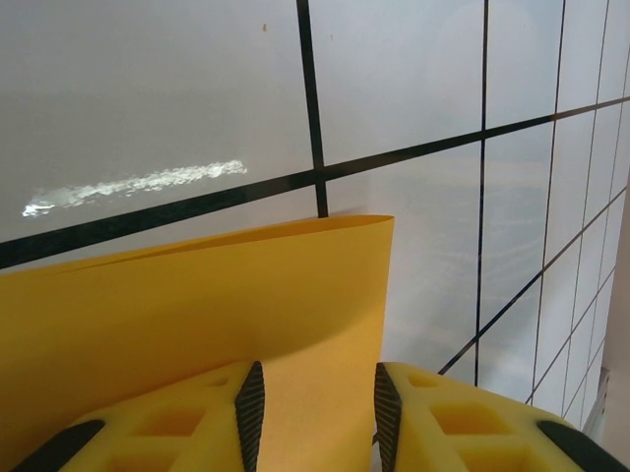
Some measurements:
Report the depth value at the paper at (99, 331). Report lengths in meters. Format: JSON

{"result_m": 0.066}

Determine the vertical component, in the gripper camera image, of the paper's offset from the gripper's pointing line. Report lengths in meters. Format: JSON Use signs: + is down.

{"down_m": -0.028}

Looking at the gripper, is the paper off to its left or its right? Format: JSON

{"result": "left"}

